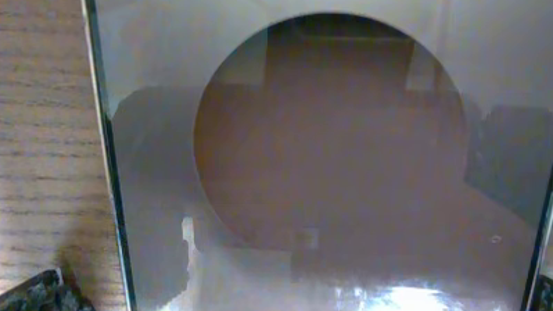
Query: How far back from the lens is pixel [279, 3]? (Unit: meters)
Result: 0.070
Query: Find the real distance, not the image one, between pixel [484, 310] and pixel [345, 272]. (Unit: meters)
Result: 0.029
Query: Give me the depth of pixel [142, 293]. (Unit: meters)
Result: 0.091
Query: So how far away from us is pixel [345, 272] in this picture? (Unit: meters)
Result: 0.086
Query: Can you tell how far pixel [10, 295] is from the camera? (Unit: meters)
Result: 0.083
